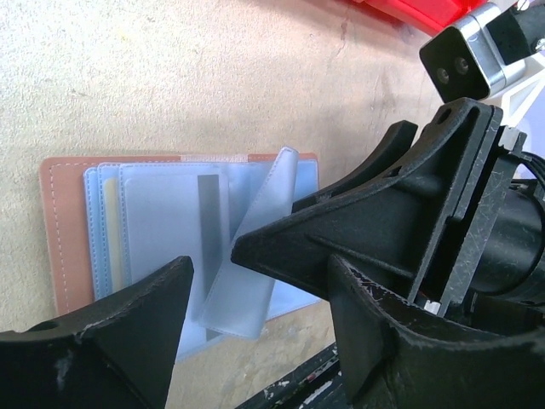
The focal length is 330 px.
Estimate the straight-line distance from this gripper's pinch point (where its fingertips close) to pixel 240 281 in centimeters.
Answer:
2.9

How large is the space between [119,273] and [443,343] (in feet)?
0.461

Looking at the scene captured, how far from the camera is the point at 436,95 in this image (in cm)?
33.7

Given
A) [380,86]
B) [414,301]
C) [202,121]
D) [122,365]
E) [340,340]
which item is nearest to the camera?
[122,365]

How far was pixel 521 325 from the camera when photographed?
13.66 inches

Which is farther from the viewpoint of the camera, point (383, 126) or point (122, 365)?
point (383, 126)

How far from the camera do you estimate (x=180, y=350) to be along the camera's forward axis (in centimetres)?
17.0

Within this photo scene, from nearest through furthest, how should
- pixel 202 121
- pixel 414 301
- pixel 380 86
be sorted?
pixel 414 301 → pixel 202 121 → pixel 380 86

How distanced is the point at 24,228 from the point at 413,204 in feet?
0.522

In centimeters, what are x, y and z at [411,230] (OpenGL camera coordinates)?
(5.9, -1.0, -14.4)

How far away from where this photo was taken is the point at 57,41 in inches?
5.15

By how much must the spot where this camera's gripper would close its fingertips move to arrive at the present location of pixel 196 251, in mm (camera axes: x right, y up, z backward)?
(-33, 2, -21)

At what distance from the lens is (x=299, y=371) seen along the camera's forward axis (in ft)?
0.780

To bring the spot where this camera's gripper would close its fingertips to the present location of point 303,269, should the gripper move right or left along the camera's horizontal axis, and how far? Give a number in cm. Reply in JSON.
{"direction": "right", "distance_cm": 2.0}

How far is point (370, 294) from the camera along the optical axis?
9.6 centimetres

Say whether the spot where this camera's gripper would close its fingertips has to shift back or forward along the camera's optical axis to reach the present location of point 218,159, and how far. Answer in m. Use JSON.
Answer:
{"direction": "forward", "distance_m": 0.033}

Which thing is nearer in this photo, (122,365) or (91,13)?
(122,365)

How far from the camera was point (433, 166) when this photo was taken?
0.140 metres

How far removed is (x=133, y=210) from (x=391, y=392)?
12.7 cm

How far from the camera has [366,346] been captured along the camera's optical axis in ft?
0.284

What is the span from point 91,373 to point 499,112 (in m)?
0.159

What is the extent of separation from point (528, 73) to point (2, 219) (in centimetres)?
23.7

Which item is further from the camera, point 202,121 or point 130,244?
point 202,121

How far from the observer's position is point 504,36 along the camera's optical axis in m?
0.154

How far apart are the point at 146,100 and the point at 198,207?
0.184 feet

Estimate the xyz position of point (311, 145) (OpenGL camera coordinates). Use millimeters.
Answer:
(23, 42, -226)

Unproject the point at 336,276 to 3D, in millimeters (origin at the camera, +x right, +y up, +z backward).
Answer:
(23, -26, -124)
